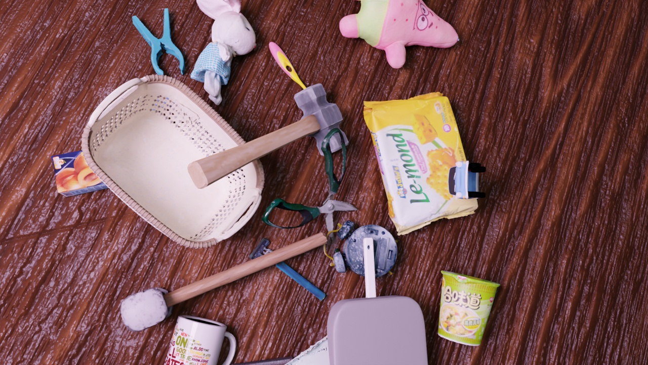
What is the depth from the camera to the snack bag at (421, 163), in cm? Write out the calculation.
Opposite edges: (397, 99), (429, 224)
Actual size parallel to the image plane ~ 23.1 cm
Size in pixels = sqrt((429 - 397)**2 + (224 - 99)**2) = 129 px
Focal length ~ 460 px
Depth = focal length * actual size / size in pixels = 460 * 23.1 / 129 = 82.4 cm
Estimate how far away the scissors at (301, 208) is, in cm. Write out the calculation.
Opposite edges: (342, 132), (266, 224)
Actual size parallel to the image plane ~ 19.4 cm
Size in pixels = sqrt((342 - 266)**2 + (224 - 132)**2) = 119 px
Depth = focal length * actual size / size in pixels = 460 * 19.4 / 119 = 75.0 cm
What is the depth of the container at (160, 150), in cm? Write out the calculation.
Opposite edges: (104, 98), (243, 227)
Actual size parallel to the image plane ~ 28.1 cm
Size in pixels = sqrt((243 - 104)**2 + (227 - 98)**2) = 190 px
Depth = focal length * actual size / size in pixels = 460 * 28.1 / 190 = 68.0 cm
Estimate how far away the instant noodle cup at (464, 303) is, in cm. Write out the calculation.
Opposite edges: (470, 276), (454, 341)
Actual size parallel to the image plane ~ 11.5 cm
Size in pixels = sqrt((470 - 454)**2 + (341 - 276)**2) = 67 px
Depth = focal length * actual size / size in pixels = 460 * 11.5 / 67 = 79.0 cm
